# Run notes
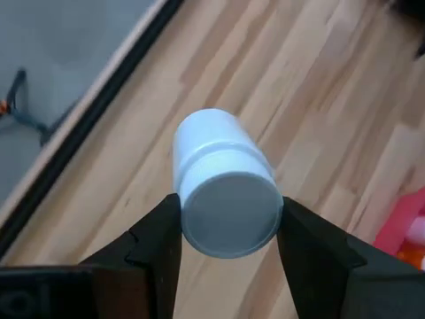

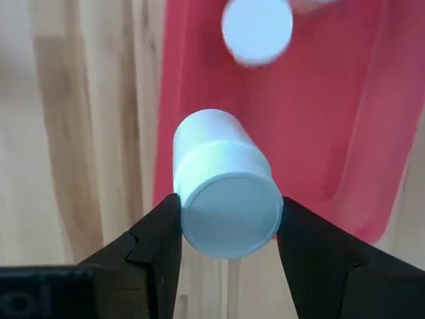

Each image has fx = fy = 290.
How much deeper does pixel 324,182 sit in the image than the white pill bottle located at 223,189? 0.199 m
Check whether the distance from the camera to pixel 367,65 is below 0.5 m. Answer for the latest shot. yes
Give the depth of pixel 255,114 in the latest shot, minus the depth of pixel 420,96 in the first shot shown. -0.212 m
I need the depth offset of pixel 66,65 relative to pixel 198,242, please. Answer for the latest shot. 0.155 m
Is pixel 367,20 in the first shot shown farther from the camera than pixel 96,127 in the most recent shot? yes
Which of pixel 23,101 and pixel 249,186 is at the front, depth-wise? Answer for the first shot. pixel 249,186
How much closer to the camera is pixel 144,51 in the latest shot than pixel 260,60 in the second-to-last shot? 0.230 m
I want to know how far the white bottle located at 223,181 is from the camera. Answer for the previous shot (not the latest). 0.093 m
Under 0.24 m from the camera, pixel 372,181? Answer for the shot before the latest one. no
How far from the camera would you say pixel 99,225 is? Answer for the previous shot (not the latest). 0.415 m
